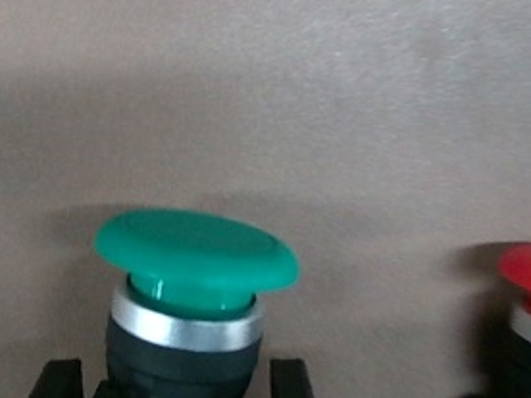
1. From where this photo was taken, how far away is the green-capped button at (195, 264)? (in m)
Roughly 0.137 meters
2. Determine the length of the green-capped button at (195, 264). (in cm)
Roughly 3.8 centimeters
